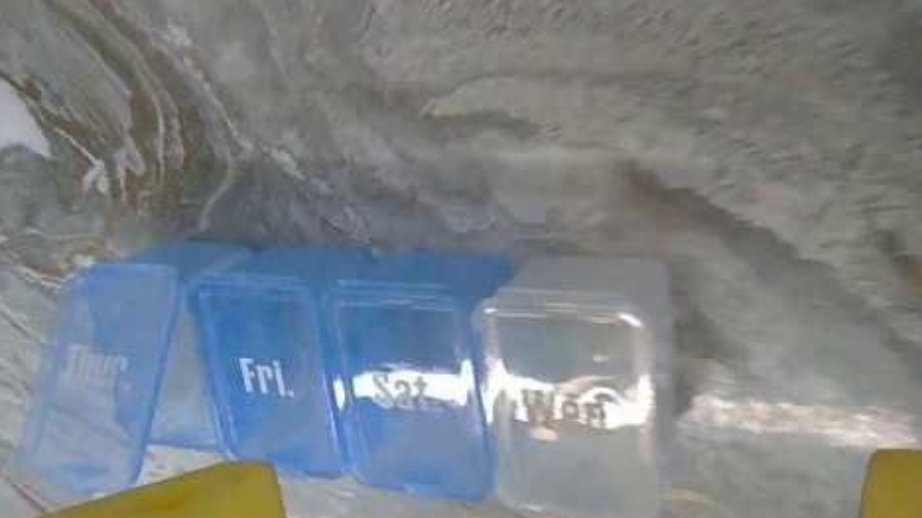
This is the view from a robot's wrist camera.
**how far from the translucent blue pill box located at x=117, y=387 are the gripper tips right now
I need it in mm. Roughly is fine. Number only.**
94

